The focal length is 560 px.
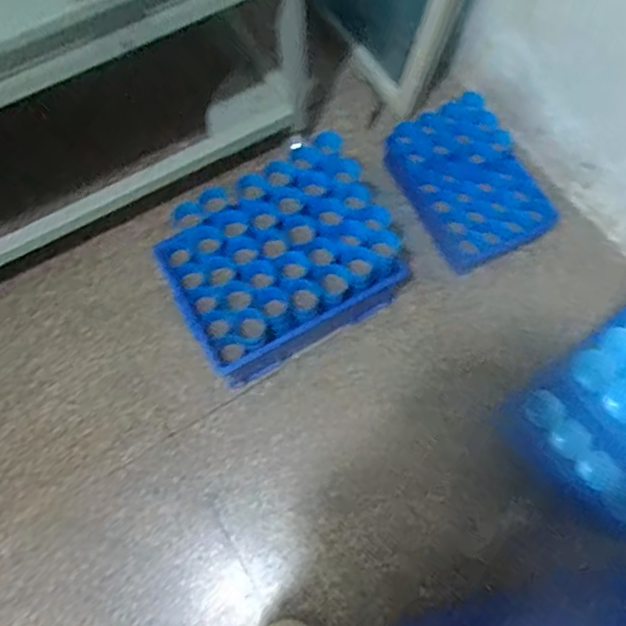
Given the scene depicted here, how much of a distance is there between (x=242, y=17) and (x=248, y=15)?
0.021 metres

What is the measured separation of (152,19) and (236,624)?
49.18 inches

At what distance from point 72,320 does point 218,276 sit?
486 millimetres

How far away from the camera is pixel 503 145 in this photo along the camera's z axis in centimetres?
140.4

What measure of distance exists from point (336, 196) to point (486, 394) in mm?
560

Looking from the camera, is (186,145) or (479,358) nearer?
(479,358)

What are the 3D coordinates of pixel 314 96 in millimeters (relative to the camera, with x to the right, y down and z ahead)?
(3, -676, 1736)

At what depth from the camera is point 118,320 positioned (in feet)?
4.435

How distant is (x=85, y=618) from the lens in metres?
1.108

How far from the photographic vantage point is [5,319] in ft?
4.473

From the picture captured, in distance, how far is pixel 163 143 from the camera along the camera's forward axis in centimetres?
162.5

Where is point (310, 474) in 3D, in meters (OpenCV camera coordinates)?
(-0.006, 0.352, 1.210)

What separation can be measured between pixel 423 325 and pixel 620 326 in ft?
1.613

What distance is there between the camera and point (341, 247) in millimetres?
1148

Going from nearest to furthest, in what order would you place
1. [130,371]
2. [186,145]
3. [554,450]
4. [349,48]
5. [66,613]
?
[554,450], [66,613], [130,371], [186,145], [349,48]

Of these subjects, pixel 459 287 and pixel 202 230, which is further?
pixel 459 287

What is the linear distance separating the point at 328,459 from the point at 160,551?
0.398 metres

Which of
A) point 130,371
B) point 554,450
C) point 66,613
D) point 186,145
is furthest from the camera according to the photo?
point 186,145

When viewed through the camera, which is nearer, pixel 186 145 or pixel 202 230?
pixel 202 230

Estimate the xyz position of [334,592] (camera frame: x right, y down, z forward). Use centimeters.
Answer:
(4.3, 56.7, 112.8)

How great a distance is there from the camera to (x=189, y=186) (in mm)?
1484

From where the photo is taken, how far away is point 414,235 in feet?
4.846

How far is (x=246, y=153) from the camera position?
158.1 cm
